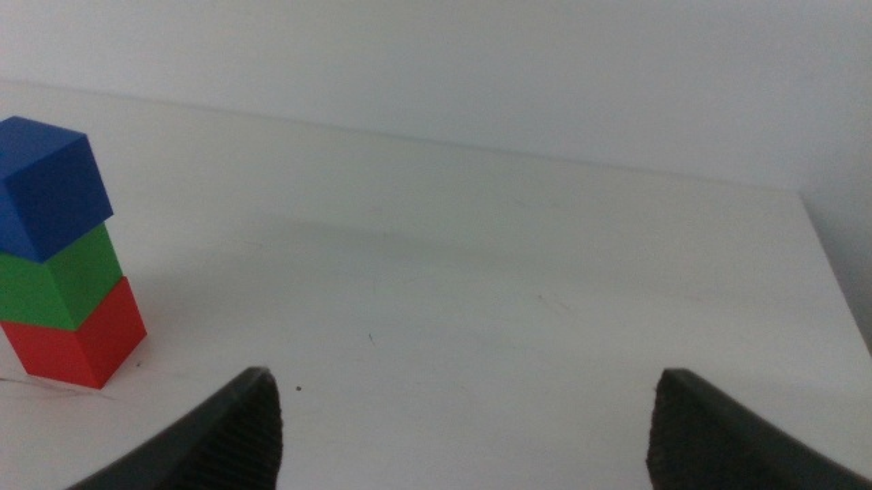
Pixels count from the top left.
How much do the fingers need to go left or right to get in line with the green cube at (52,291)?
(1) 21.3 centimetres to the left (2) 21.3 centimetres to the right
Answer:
1
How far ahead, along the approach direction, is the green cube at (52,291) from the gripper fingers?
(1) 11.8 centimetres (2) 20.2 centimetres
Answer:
2
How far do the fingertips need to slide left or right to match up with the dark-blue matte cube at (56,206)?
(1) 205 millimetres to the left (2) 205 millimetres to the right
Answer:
1
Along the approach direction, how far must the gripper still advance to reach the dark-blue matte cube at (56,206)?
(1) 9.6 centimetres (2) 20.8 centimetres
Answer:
2
